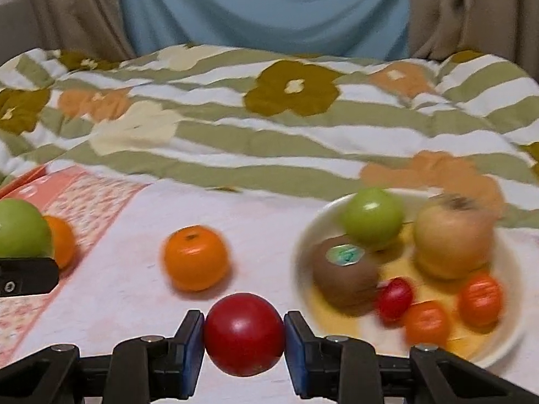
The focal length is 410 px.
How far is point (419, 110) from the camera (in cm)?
86.1
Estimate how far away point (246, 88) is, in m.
1.061
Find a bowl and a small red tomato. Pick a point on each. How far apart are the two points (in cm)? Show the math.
Bowl: pixel (480, 347), depth ≈ 25.6 cm
Small red tomato: pixel (395, 298), depth ≈ 28.1 cm
Offset in the image plane ≈ 7.4 cm
Depth offset = 28.1 − 25.6 = 2.5 cm
Straight-line distance = √(offset in the image plane² + depth offset²) = √(7.4² + 2.5²) = 7.8 cm
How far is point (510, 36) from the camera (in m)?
0.990
